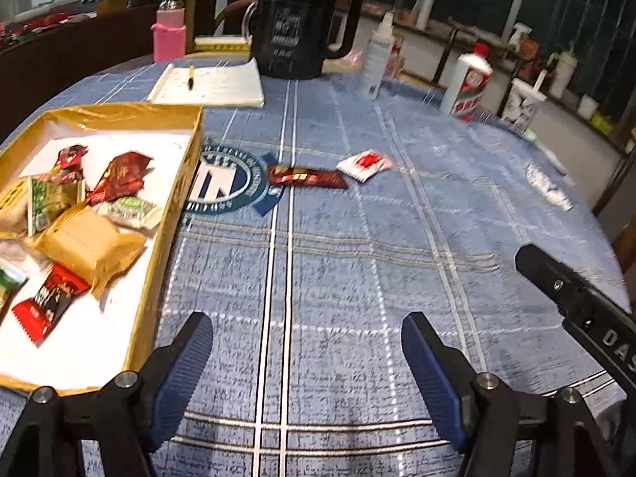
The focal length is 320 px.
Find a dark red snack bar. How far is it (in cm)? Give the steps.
Pixel: (307, 178)
Endpoints: (267, 175), (344, 178)
Size in the image = sqrt((344 - 267)**2 + (178 - 175)**2) = 77 px
True size ~ 8.1 cm
Distance = focal length * true size / size in the image = 320 * 8.1 / 77 = 33.7 cm
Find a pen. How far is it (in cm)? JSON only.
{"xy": [190, 82], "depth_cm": 44.9}
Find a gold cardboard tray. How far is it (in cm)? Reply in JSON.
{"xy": [165, 226], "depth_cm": 19.2}
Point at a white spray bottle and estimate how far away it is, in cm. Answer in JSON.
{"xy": [378, 56], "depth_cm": 48.2}
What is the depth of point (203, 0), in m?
1.362
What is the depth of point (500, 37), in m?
1.097
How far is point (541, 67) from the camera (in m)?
1.045
